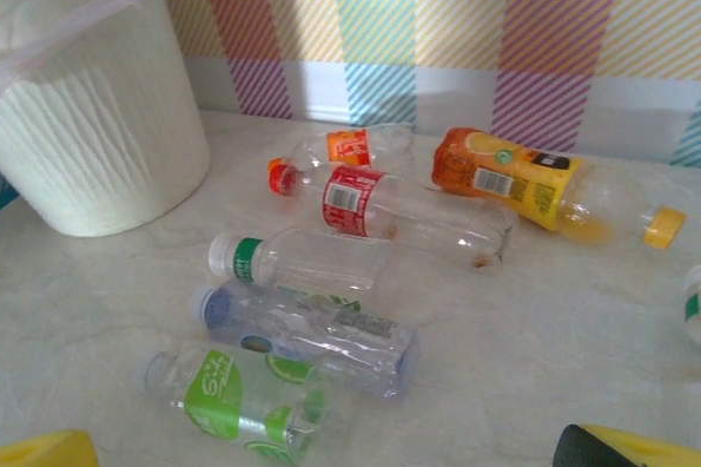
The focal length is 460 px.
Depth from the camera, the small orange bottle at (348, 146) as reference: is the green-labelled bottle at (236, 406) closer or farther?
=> closer
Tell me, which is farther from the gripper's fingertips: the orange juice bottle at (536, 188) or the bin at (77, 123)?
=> bin
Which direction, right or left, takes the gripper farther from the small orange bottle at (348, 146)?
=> left
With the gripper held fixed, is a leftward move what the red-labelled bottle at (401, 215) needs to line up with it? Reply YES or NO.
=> YES.
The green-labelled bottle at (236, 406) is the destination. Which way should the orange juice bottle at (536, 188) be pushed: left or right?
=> left
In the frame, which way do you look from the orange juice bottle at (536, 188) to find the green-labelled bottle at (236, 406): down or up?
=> down
